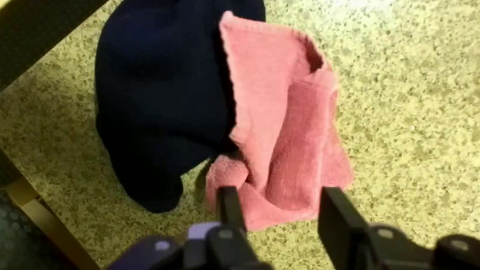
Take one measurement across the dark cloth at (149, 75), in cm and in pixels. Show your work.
True size ≈ 11.2 cm
Opposite edges: (96, 63), (232, 95)
Apparent size = sqrt((232 - 96)^2 + (95 - 63)^2) = 140 px
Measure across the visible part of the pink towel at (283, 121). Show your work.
True size ≈ 16.5 cm
Opposite edges: (275, 224), (292, 29)
Apparent size = sqrt((292 - 275)^2 + (224 - 29)^2) = 196 px
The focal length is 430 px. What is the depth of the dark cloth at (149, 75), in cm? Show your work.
Distance from the camera = focal length * true size / apparent size = 430 * 11.2 / 140 = 34.4 cm
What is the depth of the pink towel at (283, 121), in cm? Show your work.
Distance from the camera = focal length * true size / apparent size = 430 * 16.5 / 196 = 36.2 cm
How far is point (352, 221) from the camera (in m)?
0.142
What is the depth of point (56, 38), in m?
1.306
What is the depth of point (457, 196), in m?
0.415
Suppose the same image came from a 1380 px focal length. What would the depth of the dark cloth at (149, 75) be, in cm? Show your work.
Distance from the camera = focal length * true size / apparent size = 1380 * 11.2 / 140 = 110.4 cm
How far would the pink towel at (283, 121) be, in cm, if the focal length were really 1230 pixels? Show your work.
Distance from the camera = focal length * true size / apparent size = 1230 * 16.5 / 196 = 103.5 cm
